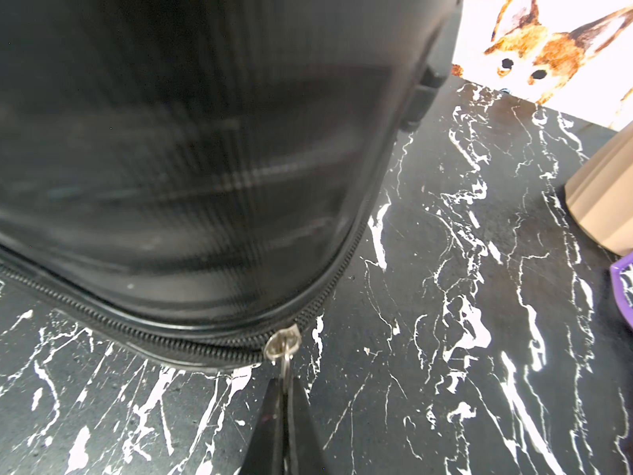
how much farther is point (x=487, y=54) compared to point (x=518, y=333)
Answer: About 0.190 m.
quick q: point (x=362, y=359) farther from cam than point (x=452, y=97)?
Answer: no
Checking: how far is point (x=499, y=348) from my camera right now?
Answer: Looks like 0.228 m.
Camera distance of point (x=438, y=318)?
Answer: The depth is 0.229 m.
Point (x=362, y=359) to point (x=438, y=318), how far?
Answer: It comes to 0.075 m.
